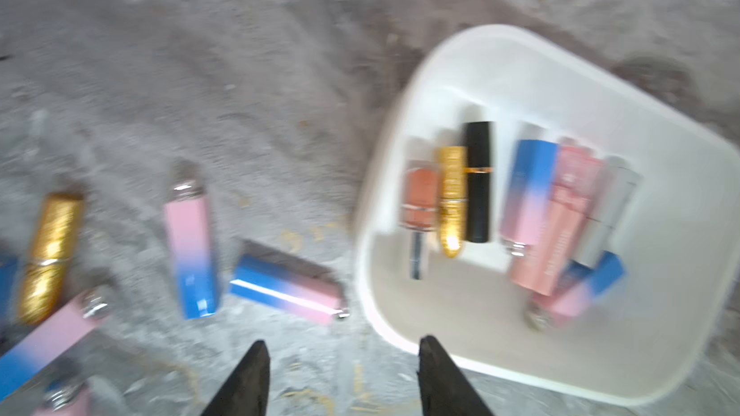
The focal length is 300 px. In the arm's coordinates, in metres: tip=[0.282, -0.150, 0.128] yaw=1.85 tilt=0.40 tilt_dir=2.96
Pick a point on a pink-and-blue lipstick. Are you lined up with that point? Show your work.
Pink-and-blue lipstick: pixel (264, 283)
Spot straight below the gripper: (314, 238)
Error right in the picture ≈ -0.033 m
Error up in the picture ≈ -0.020 m
Picture right, in the arm's axes = (cos(yaw), sin(yaw)) = (cos(1.85), sin(1.85)) = (-0.276, 0.961)
Picture up, in the arm's axes = (-sin(yaw), cos(yaw)) = (-0.961, -0.276)
Move = error right × picture right + error up × picture up = -0.033 × (-0.276, 0.961) + (-0.020) × (-0.961, -0.276) = (0.028, -0.026) m
New position = tip + move = (0.282, -0.150) + (0.028, -0.026) = (0.310, -0.176) m
Distance to move = √(0.028² + (-0.026)²) = 0.038 m
Lined up (within 0.02 m)? 0.038 ≥ 0.02, so no
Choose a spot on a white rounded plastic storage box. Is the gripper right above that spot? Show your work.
White rounded plastic storage box: pixel (496, 74)
Spot straight below the gripper: (314, 238)
Error right in the picture ≈ 0.113 m
Error up in the picture ≈ 0.101 m
Picture right, in the arm's axes = (cos(yaw), sin(yaw)) = (cos(1.85), sin(1.85)) = (-0.276, 0.961)
Picture up, in the arm's axes = (-sin(yaw), cos(yaw)) = (-0.961, -0.276)
Move = error right × picture right + error up × picture up = 0.113 × (-0.276, 0.961) + 0.101 × (-0.961, -0.276) = (-0.128, 0.081) m
New position = tip + move = (0.282, -0.150) + (-0.128, 0.081) = (0.154, -0.069) m
Distance to move = √((-0.128)² + 0.081²) = 0.151 m
Lined up (within 0.02 m)? 0.151 ≥ 0.02, so no
